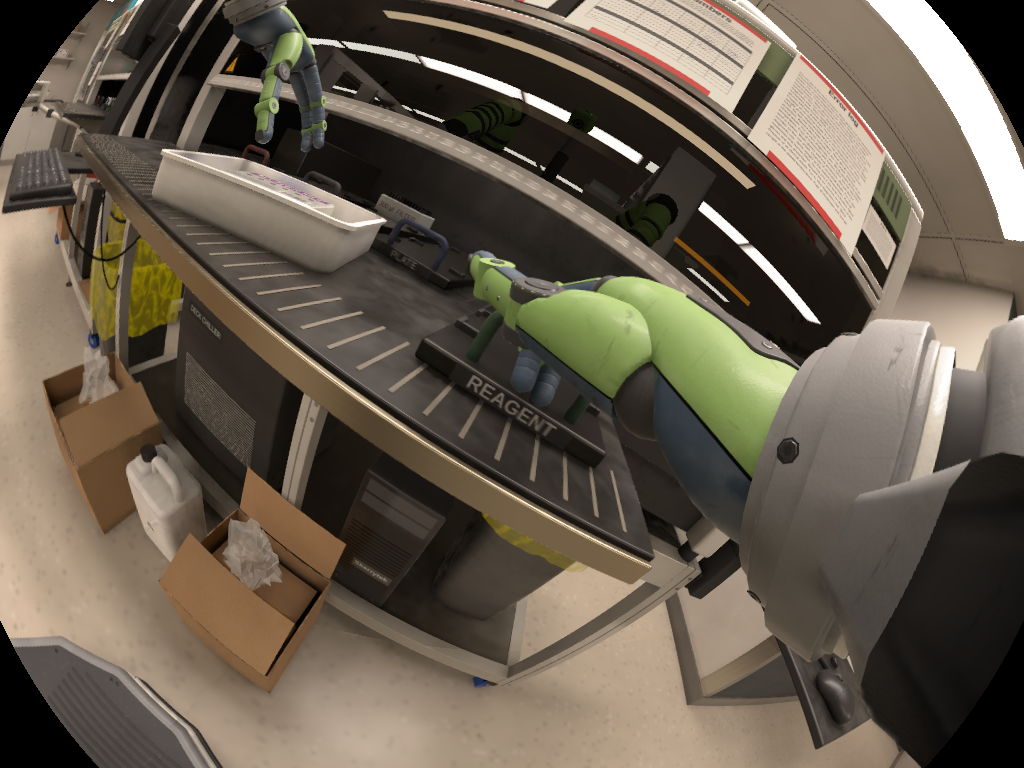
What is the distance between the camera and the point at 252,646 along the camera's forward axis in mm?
366

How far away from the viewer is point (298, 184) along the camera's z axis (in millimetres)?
328

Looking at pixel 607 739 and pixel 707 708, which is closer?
pixel 607 739

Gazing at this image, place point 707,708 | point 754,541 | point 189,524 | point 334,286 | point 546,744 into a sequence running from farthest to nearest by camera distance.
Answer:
point 707,708 → point 546,744 → point 189,524 → point 334,286 → point 754,541

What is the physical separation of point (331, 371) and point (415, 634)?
3.015 ft

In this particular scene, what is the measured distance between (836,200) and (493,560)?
1003 millimetres

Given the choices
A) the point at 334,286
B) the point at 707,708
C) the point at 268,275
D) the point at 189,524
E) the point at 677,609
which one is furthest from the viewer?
the point at 677,609

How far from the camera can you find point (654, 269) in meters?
0.364

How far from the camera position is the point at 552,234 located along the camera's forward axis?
3.500 feet

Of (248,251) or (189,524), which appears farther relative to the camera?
(189,524)

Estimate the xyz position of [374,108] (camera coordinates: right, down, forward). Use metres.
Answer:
(-0.194, -0.388, 0.340)

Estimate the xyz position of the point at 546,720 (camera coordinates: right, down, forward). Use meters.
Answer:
(0.119, 1.157, 0.755)

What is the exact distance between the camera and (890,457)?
0.067 feet

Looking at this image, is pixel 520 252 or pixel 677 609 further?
pixel 677 609

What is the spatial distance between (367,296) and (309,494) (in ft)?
3.179

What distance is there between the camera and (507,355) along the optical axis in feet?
0.933

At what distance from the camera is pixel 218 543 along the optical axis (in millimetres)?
550

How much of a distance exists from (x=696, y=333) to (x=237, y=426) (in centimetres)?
103.3

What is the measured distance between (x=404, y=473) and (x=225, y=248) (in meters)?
0.543

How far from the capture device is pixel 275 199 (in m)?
0.202

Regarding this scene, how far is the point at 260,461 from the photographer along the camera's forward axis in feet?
2.427

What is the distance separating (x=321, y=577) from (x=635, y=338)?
2.827 feet

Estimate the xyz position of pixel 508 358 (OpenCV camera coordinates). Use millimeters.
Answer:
(-3, -21, 279)
